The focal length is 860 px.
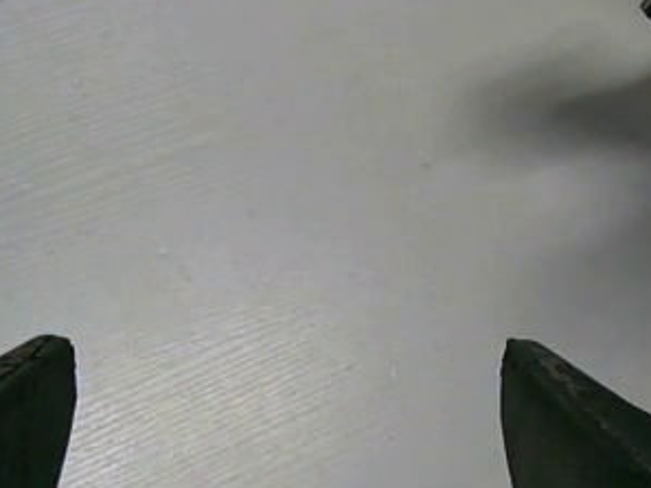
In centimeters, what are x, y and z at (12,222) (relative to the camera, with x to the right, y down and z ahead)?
(-13.8, -1.0, 37.6)

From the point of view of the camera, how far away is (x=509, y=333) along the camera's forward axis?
1.290 feet

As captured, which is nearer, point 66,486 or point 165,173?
point 66,486

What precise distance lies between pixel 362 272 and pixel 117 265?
0.11m

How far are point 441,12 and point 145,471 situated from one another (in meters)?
0.28

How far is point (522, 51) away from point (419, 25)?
0.06m

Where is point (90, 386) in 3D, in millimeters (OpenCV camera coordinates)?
(-97, 59, 353)

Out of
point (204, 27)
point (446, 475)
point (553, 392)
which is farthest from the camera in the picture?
point (204, 27)

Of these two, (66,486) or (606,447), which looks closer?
(606,447)

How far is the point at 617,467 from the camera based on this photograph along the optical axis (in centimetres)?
9.1

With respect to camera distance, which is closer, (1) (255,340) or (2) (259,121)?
(1) (255,340)

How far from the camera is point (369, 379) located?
0.37 meters

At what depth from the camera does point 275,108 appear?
0.42 m

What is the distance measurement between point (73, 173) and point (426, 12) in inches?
8.03

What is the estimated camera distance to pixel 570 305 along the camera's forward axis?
404 millimetres

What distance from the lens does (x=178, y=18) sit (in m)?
0.43

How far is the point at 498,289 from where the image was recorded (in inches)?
15.80

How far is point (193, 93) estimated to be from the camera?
418 mm

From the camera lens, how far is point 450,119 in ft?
1.43

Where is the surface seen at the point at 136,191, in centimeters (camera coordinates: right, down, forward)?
(-8.6, -2.4, 39.2)

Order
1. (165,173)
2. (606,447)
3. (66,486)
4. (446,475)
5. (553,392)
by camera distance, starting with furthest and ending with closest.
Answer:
1. (165,173)
2. (446,475)
3. (66,486)
4. (553,392)
5. (606,447)

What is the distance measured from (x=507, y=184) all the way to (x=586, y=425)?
33.3cm

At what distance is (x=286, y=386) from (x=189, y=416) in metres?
0.04
